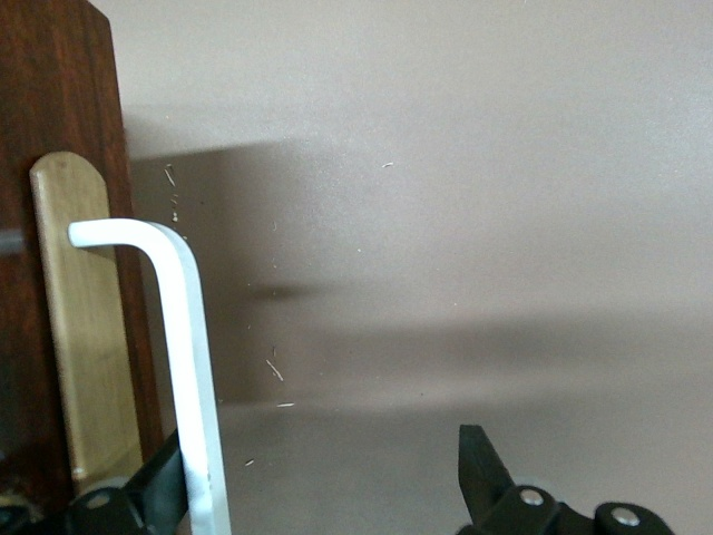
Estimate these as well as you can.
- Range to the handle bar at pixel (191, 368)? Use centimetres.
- ~12.7 centimetres.
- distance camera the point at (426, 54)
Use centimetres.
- ~25.7 centimetres.
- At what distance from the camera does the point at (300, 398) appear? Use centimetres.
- ~28.1 centimetres.
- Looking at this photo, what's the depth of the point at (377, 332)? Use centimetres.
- ~27.4 centimetres.
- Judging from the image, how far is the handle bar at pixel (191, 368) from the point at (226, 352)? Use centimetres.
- ~16.0 centimetres.
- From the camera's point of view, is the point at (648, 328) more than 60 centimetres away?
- Nope.
